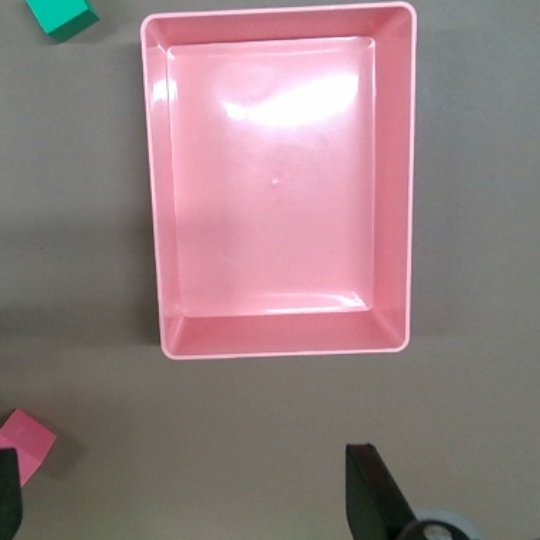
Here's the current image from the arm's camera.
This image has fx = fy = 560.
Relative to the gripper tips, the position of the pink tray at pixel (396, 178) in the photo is higher.
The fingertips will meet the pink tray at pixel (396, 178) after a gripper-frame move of 183 mm to the right, 87 mm up and 377 mm forward.
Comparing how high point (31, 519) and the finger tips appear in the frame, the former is lower.
